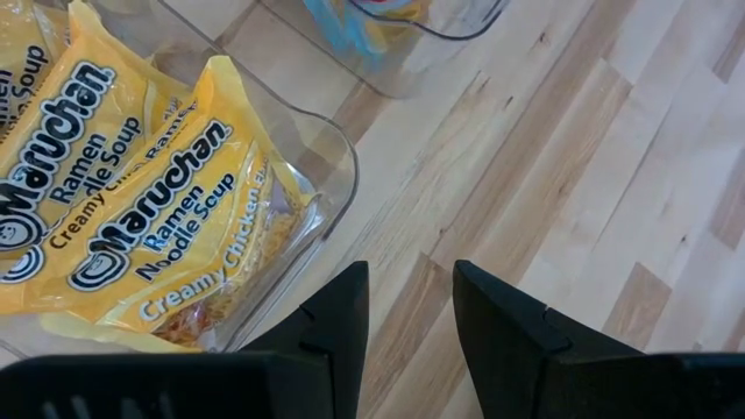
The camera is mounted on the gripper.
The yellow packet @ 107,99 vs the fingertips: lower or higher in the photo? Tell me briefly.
The yellow packet @ 107,99 is higher in the photo.
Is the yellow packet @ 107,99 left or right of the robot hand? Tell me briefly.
The yellow packet @ 107,99 lies to the gripper's left.
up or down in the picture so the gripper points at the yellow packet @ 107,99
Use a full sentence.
For pointing at the yellow packet @ 107,99, the required shift in the wrist image is up.
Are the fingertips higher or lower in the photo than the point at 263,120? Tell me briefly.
In the photo, the fingertips appear lower than the point at 263,120.
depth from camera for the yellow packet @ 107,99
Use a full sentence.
By my estimate, the yellow packet @ 107,99 is 18.9 cm from the camera.
